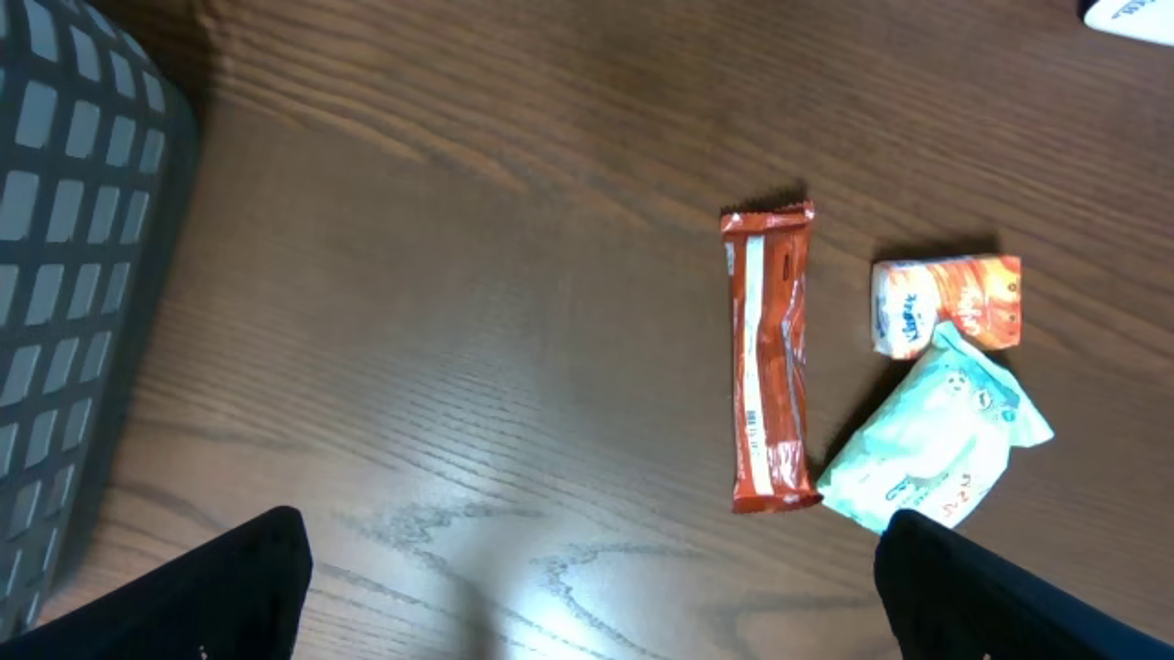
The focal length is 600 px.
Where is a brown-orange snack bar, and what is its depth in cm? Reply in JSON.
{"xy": [767, 237], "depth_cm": 34.3}
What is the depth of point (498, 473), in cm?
36.2
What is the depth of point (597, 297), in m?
0.35
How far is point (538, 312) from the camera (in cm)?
35.4
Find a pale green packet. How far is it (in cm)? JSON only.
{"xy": [919, 461], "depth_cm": 32.5}
